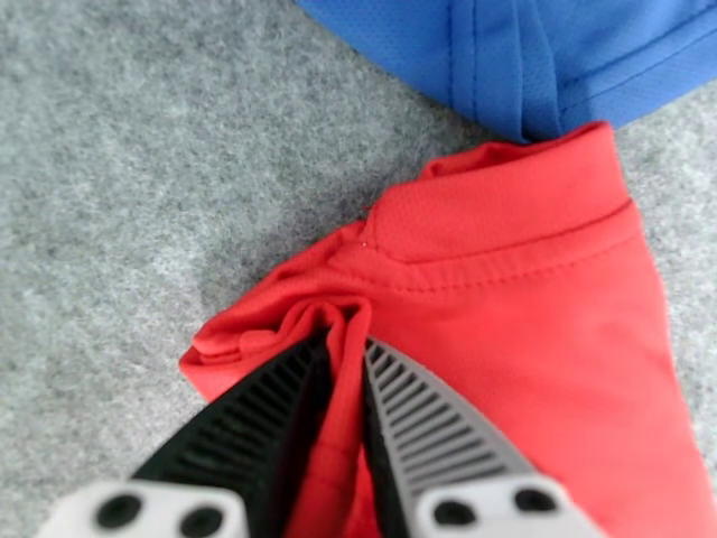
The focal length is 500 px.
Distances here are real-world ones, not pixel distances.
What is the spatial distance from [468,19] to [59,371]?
0.134 m

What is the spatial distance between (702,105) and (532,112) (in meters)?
0.056

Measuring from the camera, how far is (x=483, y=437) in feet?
0.294

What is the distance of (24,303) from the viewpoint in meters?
0.128

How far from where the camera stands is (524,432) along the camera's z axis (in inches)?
4.71

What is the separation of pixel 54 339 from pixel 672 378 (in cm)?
15.6

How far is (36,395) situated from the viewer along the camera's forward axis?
0.133m

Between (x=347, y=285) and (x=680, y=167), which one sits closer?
(x=347, y=285)

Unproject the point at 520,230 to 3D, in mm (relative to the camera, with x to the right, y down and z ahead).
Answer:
(37, -9, 117)

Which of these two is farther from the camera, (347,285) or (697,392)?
(697,392)

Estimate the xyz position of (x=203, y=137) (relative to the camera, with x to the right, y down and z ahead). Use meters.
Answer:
(-0.038, -0.032, 0.124)

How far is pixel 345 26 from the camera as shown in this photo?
117 millimetres

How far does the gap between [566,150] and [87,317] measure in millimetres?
124

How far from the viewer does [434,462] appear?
8.4cm

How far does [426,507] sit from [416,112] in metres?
0.093

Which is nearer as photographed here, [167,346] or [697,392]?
[167,346]

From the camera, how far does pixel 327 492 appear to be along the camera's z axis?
0.103 metres

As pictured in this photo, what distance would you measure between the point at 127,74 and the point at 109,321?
6.1cm

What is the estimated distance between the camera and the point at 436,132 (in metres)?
0.131

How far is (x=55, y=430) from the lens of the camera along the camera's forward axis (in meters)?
0.136

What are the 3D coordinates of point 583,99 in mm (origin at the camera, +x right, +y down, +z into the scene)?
(57, -43, 129)
